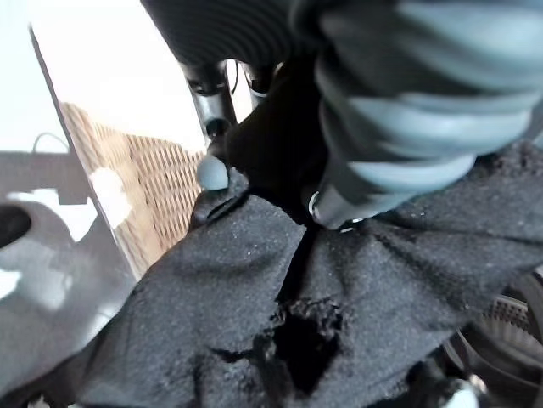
[request] Between the surface at (266, 18) and the surface at (230, 189), what's closest to the camera?
[reply] the surface at (266, 18)
[request] Could you tell me how far apart the surface at (450, 271) and the surface at (386, 272) really are in cm? No need to be exact.
[reply] 2 cm
[request] Tell me if the surface at (386, 272) is farther away than the surface at (17, 316).
[reply] no
[request] Let me know the depth of the surface at (450, 271). Report lengths in cm. No need to be exact.
[reply] 8 cm
[request] Which one's further back, the surface at (259, 59) or the surface at (216, 97)?
[reply] the surface at (216, 97)
[request] how far the surface at (216, 97) from the surface at (266, 18)
Report lengths in cm. No need to be exact.
[reply] 6 cm
